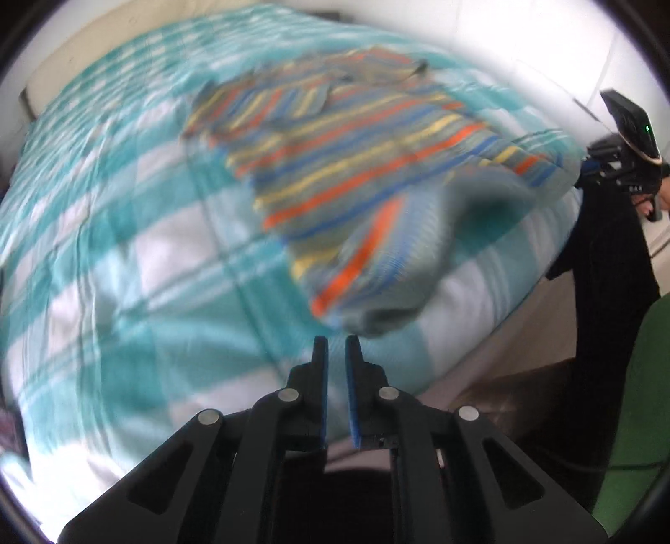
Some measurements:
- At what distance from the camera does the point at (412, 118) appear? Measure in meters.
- 0.274m
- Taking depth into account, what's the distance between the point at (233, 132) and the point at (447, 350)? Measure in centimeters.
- 32.1cm
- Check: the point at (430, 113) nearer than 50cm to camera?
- yes
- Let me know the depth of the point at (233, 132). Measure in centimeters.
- 26.4cm
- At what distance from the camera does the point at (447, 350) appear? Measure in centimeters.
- 16.7cm
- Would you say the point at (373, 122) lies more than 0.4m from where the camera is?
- no
